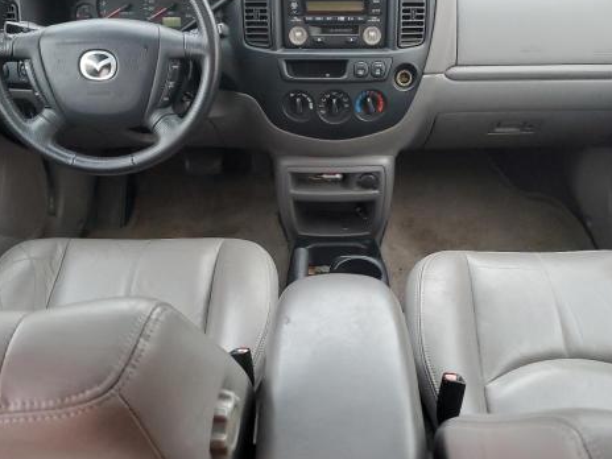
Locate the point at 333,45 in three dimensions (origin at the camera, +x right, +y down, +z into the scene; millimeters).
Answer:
(72, -487, 1669)

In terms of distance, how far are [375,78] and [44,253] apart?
37.1 inches

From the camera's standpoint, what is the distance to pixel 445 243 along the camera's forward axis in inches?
90.4

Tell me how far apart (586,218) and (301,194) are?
1067mm

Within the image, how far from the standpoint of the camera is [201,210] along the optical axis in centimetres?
243

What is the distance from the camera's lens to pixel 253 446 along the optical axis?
0.84 metres

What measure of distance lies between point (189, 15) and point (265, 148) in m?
0.46

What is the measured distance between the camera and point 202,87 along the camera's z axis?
1.46 m

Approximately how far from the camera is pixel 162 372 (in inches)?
22.4

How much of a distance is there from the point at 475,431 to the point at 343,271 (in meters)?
1.24

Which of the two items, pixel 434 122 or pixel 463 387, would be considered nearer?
pixel 463 387

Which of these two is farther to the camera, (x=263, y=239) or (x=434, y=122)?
(x=263, y=239)

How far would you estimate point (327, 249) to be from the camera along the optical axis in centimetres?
199

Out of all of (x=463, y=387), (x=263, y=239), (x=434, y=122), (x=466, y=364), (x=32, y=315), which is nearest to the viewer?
(x=32, y=315)

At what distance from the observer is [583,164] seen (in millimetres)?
2206

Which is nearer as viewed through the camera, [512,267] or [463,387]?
[463,387]

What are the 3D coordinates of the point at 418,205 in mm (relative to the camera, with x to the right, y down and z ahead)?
(427, -93, 2404)

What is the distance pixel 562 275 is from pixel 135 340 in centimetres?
115

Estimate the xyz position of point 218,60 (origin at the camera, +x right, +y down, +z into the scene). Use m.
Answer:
(-0.20, -0.39, 1.45)

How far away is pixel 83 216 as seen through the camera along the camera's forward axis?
2297 millimetres

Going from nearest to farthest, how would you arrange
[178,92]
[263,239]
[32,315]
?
[32,315], [178,92], [263,239]

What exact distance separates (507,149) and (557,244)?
396 millimetres

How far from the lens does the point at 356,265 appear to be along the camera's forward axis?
191 centimetres
